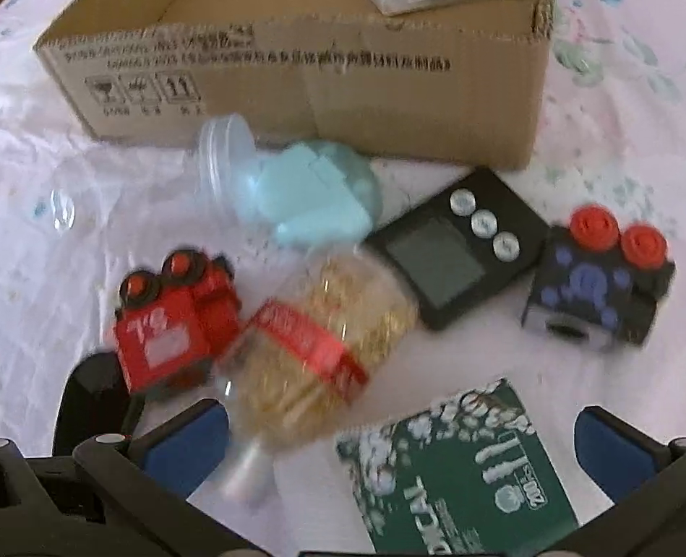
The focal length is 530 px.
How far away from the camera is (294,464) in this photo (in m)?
0.19

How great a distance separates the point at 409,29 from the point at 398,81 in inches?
1.05

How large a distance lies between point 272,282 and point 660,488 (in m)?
0.18

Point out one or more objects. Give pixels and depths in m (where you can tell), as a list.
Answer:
- black timer (457, 247): 0.213 m
- open cardboard box (313, 92): 0.218 m
- green packet (464, 482)
- red band (320, 337)
- red toy truck (176, 319): 0.194 m
- pale blue cap (306, 193): 0.222 m

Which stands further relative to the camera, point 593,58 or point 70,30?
point 593,58

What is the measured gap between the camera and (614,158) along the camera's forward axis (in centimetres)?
23.1

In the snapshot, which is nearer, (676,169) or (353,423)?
(353,423)

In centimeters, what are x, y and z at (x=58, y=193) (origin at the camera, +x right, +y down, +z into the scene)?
(-16.6, -4.8, 27.9)

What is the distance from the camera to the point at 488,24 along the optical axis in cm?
26.6

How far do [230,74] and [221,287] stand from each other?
0.308ft

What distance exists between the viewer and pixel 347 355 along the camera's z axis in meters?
0.17

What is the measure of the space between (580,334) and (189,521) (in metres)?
0.16

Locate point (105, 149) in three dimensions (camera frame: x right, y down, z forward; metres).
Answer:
(-0.140, -0.075, 0.288)

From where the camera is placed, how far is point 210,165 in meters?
0.20

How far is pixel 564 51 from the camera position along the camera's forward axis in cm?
27.5

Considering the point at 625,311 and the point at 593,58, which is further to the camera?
the point at 593,58

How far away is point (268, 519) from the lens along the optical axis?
0.587 feet

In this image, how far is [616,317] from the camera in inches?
6.65
